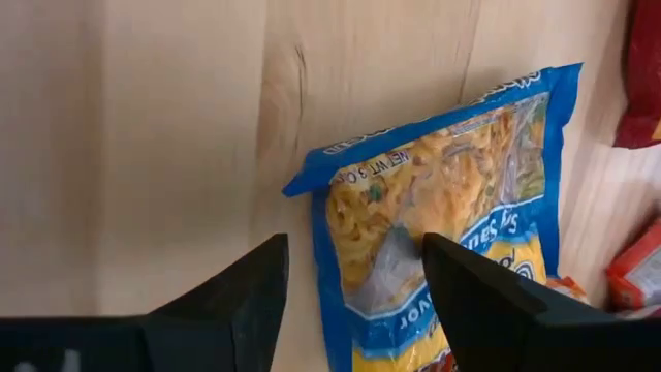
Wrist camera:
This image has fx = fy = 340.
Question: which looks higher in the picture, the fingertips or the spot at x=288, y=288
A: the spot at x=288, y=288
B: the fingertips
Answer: B: the fingertips

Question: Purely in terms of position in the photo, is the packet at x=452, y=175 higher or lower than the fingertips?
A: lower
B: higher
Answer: B: higher

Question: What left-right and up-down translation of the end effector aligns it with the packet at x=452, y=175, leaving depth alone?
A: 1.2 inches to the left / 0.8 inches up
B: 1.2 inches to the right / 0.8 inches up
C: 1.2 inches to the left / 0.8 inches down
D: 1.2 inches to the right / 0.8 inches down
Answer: B: 1.2 inches to the right / 0.8 inches up

